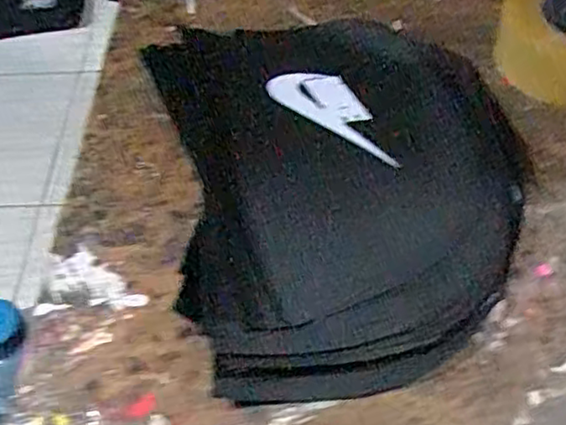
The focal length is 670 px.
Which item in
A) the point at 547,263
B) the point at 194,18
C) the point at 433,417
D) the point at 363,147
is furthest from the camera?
the point at 194,18

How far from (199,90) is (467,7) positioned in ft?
1.009

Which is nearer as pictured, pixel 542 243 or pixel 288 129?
pixel 542 243

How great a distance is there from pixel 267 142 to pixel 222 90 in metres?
0.086

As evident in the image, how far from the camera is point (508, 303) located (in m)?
0.455

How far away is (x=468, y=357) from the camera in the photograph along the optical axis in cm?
43.7

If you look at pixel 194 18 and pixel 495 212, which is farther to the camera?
pixel 194 18

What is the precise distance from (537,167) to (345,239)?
167mm

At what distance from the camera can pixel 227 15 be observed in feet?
2.378

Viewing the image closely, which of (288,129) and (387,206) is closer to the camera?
(387,206)

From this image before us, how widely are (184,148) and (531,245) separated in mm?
285

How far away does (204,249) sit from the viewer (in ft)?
1.653

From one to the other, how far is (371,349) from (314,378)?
41 mm

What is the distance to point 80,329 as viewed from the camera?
18.63 inches

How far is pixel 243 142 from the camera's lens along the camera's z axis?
55.4cm

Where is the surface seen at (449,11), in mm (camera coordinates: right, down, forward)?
(175, -213, 702)

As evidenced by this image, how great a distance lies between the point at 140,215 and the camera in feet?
1.739

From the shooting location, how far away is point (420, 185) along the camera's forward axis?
0.496m

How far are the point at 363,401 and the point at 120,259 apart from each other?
8.23 inches

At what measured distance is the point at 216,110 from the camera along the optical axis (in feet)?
1.918

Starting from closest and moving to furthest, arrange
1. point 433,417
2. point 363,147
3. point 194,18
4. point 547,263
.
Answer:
point 433,417 → point 547,263 → point 363,147 → point 194,18

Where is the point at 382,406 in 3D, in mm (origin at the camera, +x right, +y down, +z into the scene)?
(64, 124, 425)

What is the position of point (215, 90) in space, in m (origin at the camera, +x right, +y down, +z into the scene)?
(-0.060, -0.109, 0.599)
